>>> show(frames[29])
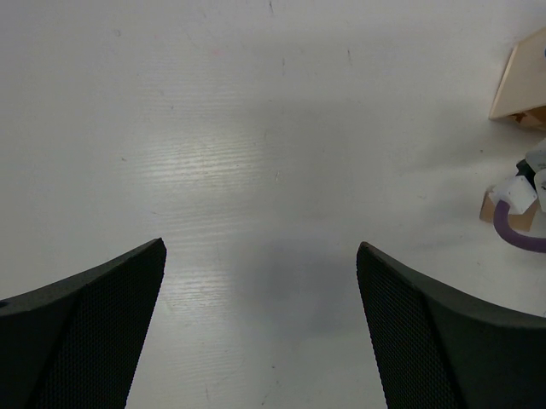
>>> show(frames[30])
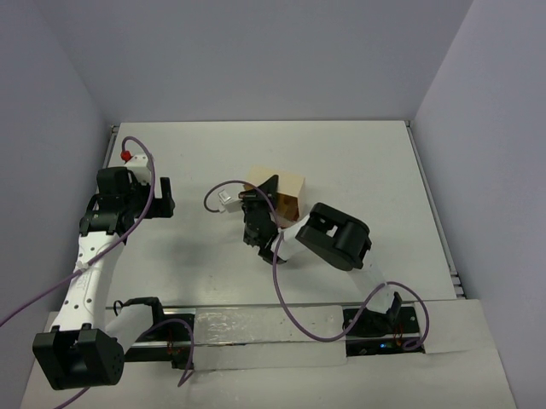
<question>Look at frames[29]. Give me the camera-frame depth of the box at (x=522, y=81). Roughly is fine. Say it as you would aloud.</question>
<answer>thirty centimetres</answer>
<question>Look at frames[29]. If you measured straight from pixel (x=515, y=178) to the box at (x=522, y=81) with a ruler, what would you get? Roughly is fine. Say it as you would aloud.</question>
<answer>sixteen centimetres</answer>
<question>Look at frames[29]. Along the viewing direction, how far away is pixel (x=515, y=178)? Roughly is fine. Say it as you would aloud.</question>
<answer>twenty-one centimetres</answer>
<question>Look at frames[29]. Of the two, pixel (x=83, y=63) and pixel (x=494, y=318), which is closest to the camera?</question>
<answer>pixel (x=494, y=318)</answer>
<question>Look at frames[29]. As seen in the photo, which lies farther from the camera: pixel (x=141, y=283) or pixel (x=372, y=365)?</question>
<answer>pixel (x=372, y=365)</answer>
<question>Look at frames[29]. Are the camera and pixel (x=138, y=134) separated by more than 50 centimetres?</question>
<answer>no</answer>
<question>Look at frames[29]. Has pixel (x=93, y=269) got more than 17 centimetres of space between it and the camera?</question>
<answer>no</answer>
